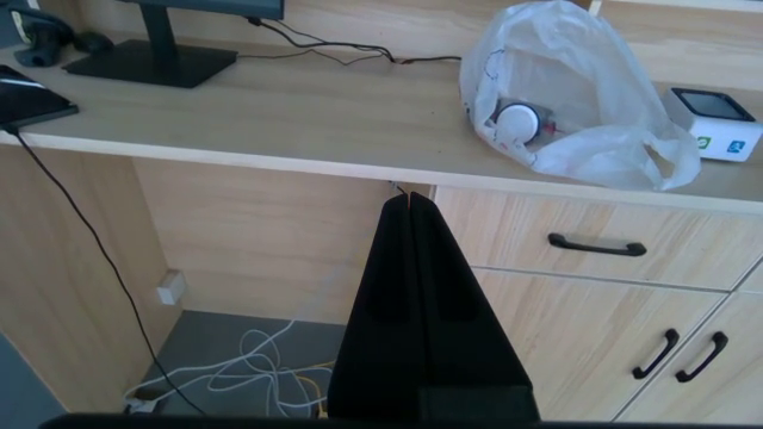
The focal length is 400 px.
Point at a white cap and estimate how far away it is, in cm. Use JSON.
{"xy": [518, 123], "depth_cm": 52.7}
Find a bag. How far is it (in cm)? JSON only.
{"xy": [552, 60], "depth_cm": 64.9}
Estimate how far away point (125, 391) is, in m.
1.155
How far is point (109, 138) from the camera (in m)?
0.475
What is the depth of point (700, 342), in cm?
66.2
